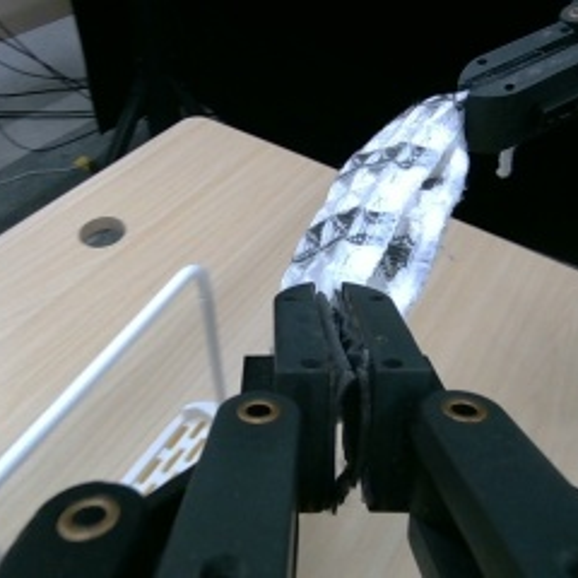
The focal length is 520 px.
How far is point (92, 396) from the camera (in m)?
0.427
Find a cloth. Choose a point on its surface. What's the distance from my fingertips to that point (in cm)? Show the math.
Where the fingertips would meet: pixel (334, 318), depth ≈ 11.2 cm
Cloth: pixel (369, 242), depth ≈ 13.7 cm
Forward = object depth - fingertip depth = 13.7 - 11.2 = 2.5 cm
Right of the fingertips ≈ 1.2 cm
Down from the fingertips ≈ -1.9 cm
Total distance = √(forward² + right² + down²) = √(2.5² + 1.2² + (-1.9)²) = 3.4 cm
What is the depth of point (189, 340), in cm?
46.8
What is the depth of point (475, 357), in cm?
46.5
